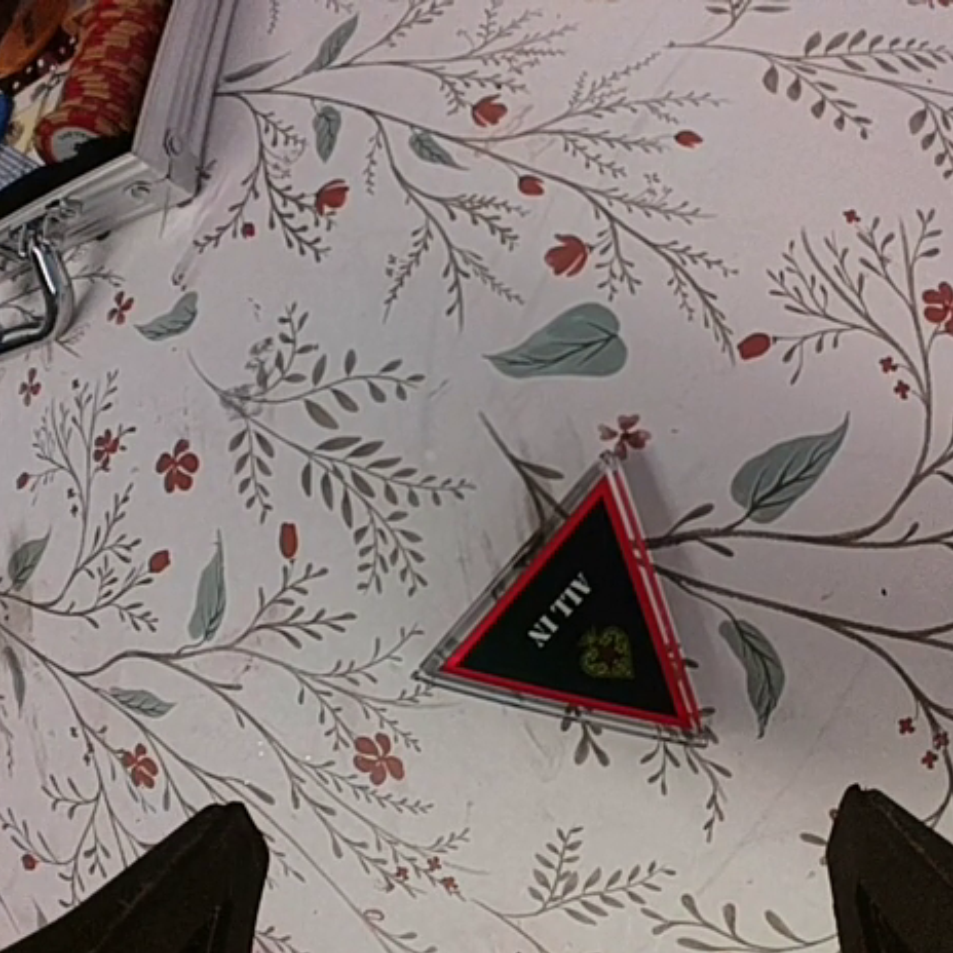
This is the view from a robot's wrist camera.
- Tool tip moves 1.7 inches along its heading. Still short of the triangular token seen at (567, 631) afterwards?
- yes
